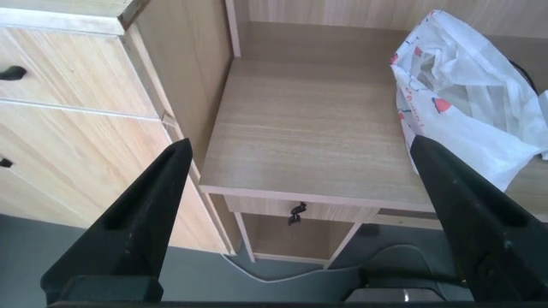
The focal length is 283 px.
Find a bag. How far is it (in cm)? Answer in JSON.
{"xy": [463, 94], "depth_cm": 53.8}
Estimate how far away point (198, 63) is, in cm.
44.8
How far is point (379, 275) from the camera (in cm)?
99.9
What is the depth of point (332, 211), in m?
0.516
